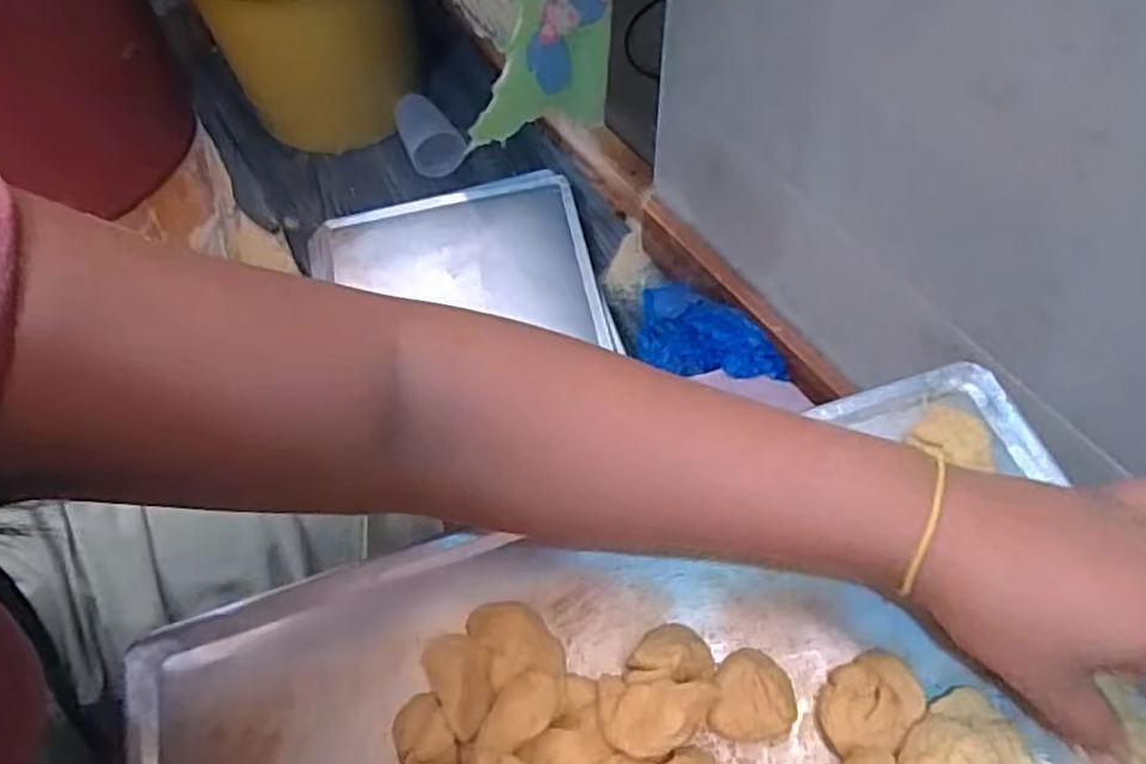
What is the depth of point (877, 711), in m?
0.32
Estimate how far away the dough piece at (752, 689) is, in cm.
33.6
